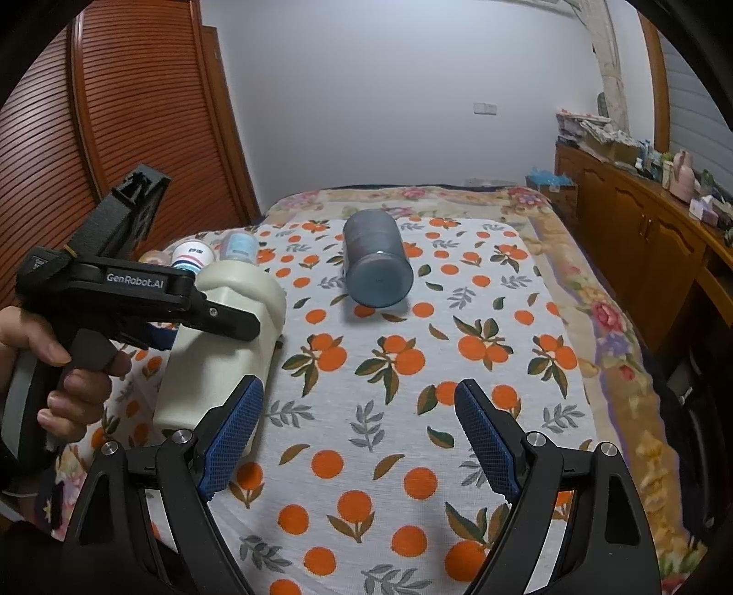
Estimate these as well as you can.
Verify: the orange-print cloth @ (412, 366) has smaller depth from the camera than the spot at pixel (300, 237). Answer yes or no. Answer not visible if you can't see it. Yes
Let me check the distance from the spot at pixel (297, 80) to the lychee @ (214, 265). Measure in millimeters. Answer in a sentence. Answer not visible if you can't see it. not visible
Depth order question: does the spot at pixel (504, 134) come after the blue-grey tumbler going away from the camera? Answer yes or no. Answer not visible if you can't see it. Yes
